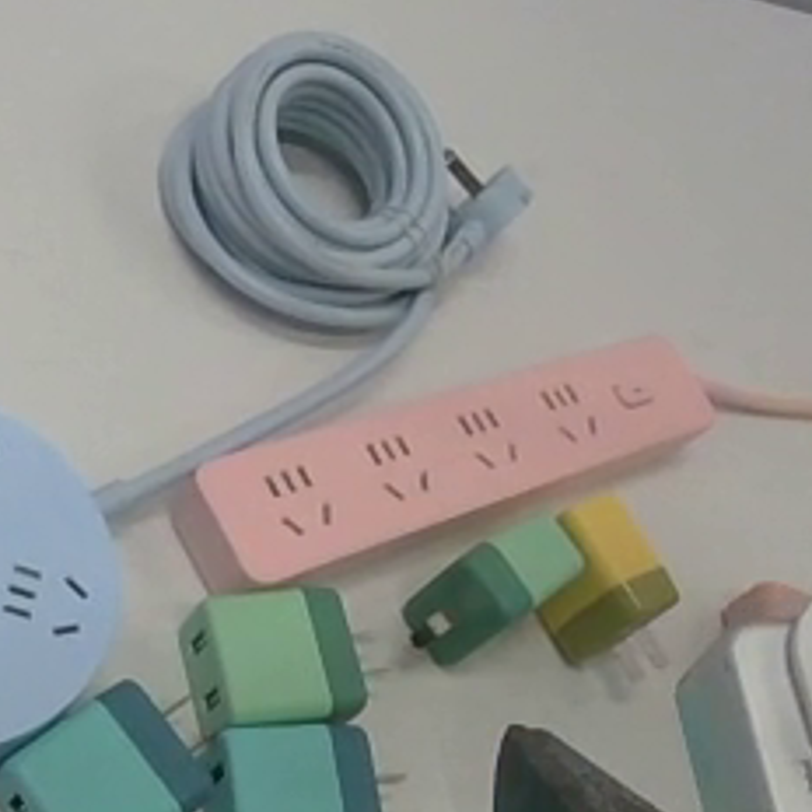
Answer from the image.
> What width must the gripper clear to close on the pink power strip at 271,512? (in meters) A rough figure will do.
0.04 m
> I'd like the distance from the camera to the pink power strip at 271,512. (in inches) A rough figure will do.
17 in
